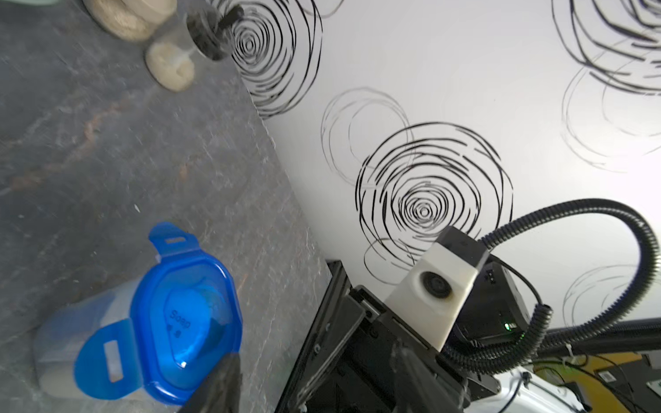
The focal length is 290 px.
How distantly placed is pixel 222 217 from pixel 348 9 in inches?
16.89

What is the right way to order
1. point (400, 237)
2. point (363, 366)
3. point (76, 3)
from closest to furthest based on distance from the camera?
point (363, 366)
point (76, 3)
point (400, 237)

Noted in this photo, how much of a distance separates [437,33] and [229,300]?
0.54m

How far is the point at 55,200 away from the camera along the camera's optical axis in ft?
0.83

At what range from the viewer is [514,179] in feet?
1.91

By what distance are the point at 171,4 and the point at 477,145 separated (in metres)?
0.55

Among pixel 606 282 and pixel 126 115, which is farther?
pixel 606 282

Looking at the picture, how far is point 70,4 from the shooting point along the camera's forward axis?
1.016ft

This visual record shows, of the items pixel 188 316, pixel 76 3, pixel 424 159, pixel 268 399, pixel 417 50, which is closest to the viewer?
pixel 188 316

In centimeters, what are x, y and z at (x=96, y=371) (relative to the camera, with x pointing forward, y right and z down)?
(14.1, -11.4, 7.5)

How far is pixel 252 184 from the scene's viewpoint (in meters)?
0.52

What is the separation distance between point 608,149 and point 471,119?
225 mm

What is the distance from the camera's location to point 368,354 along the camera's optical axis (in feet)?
0.77

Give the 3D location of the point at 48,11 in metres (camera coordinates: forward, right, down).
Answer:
(0.287, -0.300, -0.194)

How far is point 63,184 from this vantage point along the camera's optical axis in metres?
0.26

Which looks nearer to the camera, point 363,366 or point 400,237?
point 363,366

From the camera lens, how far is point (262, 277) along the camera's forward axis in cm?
48.0

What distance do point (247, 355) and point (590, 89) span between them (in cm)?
66.7

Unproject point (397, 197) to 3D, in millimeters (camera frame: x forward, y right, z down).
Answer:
(652, 144, -19)

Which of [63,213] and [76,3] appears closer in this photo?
[63,213]

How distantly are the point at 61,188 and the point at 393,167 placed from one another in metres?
0.54

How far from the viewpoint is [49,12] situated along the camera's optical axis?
28.8 centimetres

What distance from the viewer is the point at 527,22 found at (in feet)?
1.60
